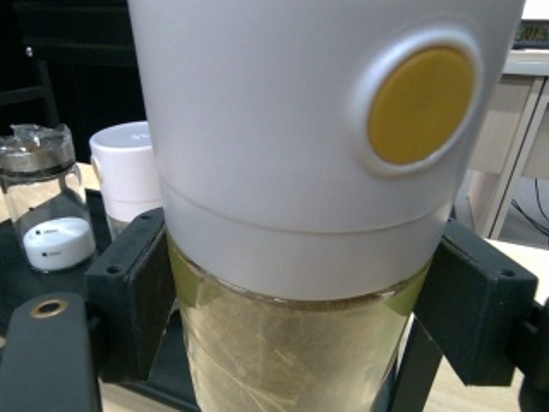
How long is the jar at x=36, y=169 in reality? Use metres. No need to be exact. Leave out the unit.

0.12

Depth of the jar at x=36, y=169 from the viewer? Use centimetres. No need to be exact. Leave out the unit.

28

